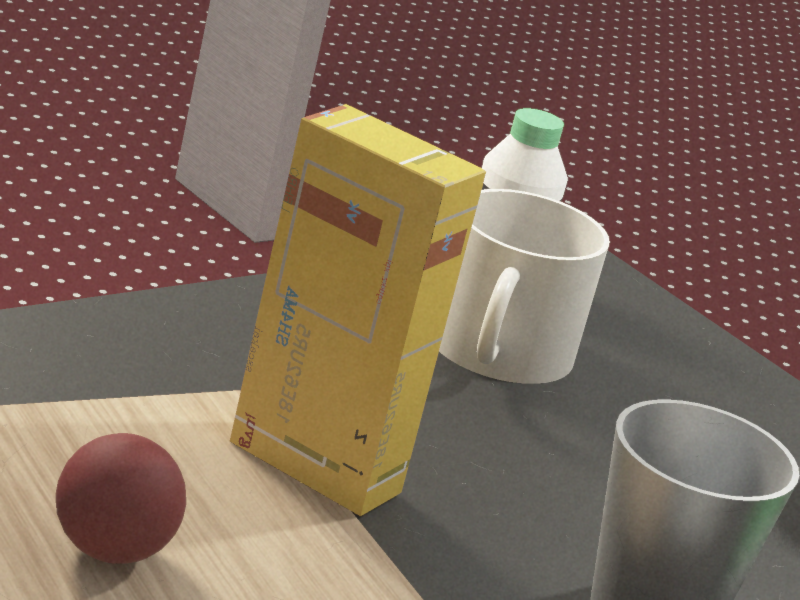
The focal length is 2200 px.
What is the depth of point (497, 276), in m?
1.234
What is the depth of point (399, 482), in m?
1.110
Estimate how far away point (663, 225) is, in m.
3.267
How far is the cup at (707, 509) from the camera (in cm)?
101.0
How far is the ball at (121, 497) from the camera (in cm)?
98.2
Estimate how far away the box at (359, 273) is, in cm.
111.5
